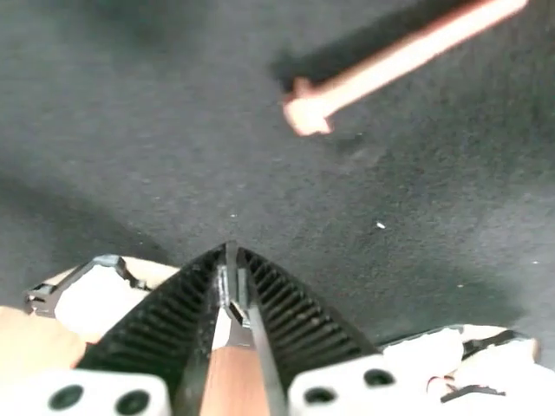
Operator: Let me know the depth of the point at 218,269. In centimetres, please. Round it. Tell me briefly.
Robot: Depth: 12 centimeters.
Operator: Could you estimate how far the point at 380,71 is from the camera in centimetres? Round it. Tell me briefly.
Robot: Approximately 13 centimeters.
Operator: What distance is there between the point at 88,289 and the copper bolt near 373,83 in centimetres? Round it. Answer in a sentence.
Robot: I get 19 centimeters.
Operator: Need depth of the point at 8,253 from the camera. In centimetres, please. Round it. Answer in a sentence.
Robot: It's roughly 22 centimeters from the lens.
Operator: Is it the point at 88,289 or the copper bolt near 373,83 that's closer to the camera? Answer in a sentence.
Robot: The copper bolt near 373,83 is closer to the camera.
